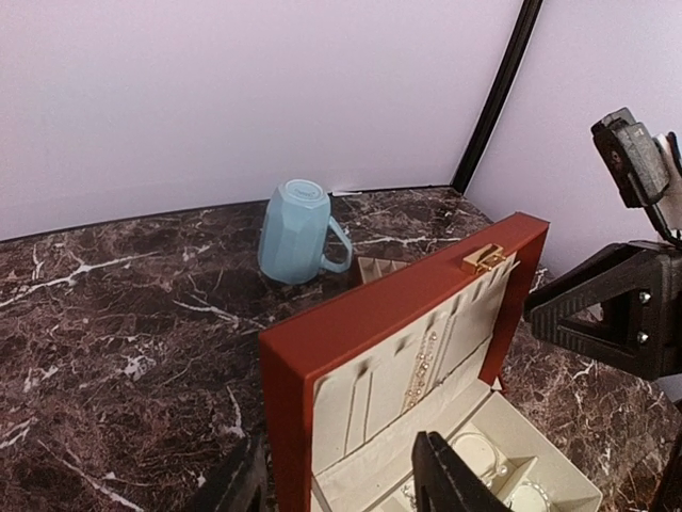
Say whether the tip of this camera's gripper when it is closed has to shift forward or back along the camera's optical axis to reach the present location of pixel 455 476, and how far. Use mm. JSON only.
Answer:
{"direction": "back", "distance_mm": 26}

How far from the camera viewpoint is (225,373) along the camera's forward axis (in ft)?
1.095

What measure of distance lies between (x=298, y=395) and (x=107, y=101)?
1.481 ft

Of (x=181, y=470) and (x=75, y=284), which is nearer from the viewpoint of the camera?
(x=181, y=470)

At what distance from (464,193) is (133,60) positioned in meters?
0.777

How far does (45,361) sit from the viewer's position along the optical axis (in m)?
0.278

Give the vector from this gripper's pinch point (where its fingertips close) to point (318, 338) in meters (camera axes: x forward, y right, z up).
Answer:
(0.028, -0.007, 0.027)

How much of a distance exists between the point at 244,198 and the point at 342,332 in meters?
0.506

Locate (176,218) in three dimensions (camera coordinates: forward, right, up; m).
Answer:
(0.497, -0.226, 0.057)

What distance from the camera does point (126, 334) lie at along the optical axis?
1.096 ft

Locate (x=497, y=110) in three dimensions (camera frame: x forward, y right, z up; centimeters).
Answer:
(72.8, 37.5, 33.4)

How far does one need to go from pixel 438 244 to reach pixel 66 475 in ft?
1.957

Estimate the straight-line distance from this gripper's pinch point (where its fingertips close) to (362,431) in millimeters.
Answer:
112

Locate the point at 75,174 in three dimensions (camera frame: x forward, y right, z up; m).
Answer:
(0.406, -0.351, 0.114)

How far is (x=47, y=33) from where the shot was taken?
0.277 metres

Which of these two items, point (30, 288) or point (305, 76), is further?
point (305, 76)

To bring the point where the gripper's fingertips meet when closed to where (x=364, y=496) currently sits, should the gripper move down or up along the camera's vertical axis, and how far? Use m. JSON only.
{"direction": "down", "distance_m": 0.113}

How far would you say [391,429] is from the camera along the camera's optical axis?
0.723 ft

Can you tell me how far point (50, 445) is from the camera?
0.222 m

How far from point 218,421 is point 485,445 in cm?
26.5

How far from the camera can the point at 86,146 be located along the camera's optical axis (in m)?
0.394

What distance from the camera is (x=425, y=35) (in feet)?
1.797

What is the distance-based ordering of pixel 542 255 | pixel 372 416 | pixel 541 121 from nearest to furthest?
pixel 372 416 < pixel 541 121 < pixel 542 255

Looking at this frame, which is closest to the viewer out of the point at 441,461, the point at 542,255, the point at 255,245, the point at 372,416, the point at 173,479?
the point at 441,461

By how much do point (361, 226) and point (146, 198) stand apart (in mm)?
340

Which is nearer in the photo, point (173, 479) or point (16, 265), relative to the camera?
point (173, 479)

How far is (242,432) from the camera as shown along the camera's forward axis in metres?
0.293
